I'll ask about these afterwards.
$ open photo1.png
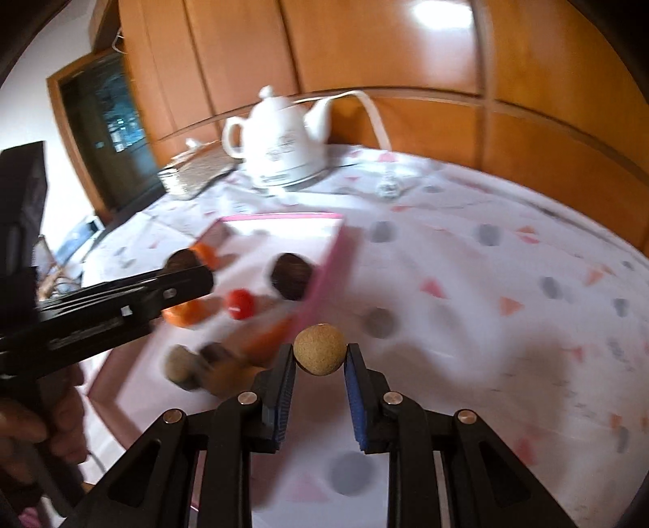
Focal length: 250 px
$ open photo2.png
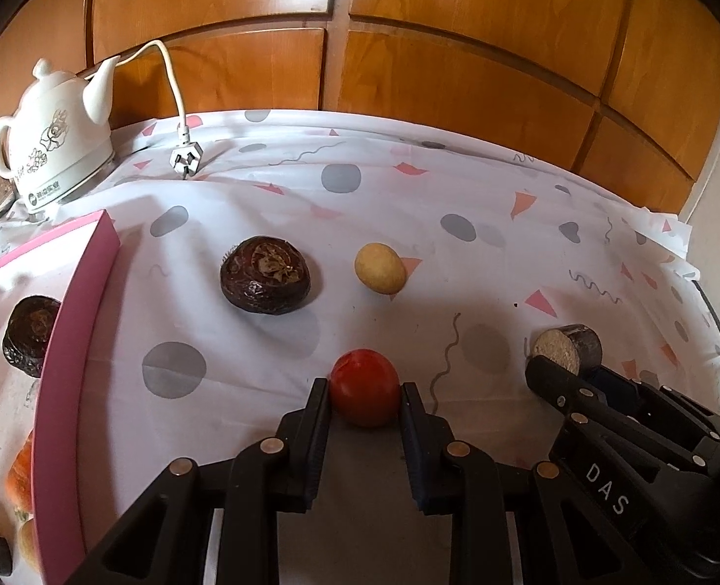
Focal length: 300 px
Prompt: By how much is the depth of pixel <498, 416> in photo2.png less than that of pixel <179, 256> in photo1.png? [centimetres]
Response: 3.4 centimeters

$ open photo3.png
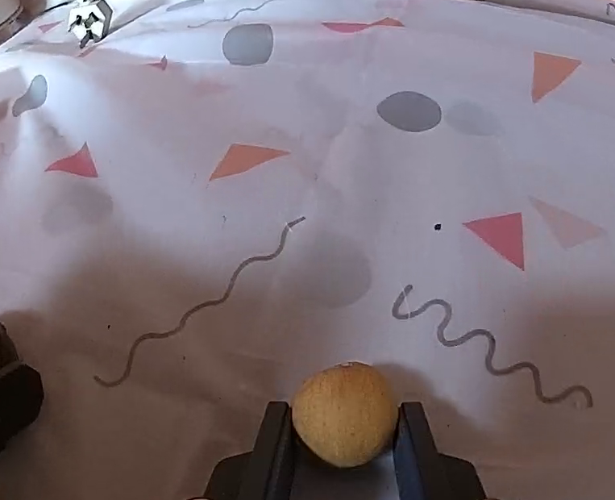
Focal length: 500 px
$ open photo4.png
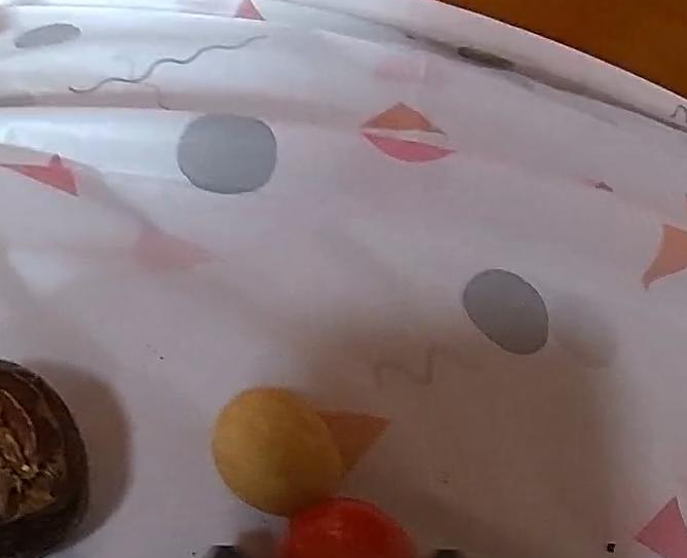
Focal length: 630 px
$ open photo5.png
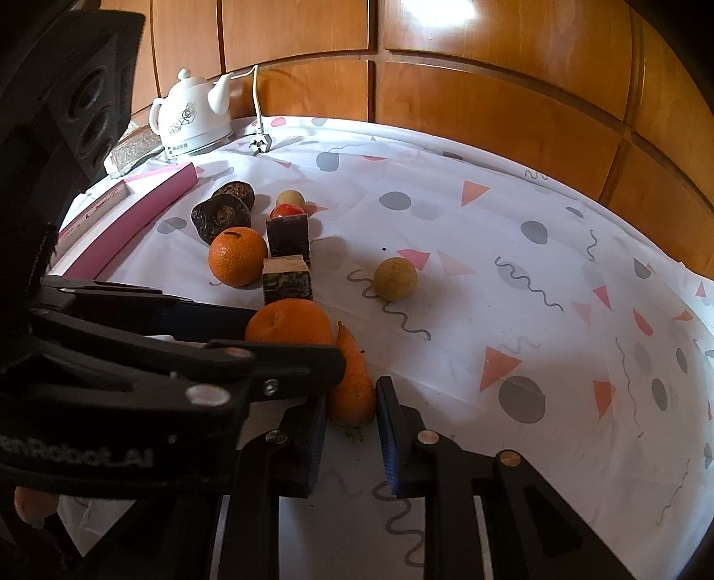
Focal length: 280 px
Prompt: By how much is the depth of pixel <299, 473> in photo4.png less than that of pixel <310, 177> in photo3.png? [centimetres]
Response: 7.5 centimeters

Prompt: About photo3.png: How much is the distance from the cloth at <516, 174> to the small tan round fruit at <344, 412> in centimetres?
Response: 13.8 centimeters

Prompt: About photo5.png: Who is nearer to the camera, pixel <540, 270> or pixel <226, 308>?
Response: pixel <226, 308>

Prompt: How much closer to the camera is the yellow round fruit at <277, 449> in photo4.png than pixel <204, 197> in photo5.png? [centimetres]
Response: 13.1 centimeters

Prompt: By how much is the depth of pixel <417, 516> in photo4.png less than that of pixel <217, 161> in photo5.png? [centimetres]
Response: 17.8 centimeters

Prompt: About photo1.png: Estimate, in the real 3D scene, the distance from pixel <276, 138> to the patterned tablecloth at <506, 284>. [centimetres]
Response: 38.2 centimeters

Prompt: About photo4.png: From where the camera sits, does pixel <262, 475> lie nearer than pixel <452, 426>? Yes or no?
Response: yes

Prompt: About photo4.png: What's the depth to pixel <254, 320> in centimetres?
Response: 16.6 centimeters

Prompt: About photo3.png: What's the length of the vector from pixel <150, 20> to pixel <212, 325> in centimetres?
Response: 29.0 centimeters

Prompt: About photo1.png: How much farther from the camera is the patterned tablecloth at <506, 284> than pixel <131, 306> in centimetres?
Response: 12.6 centimeters

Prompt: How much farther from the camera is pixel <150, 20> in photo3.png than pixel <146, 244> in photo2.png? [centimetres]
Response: 17.7 centimeters

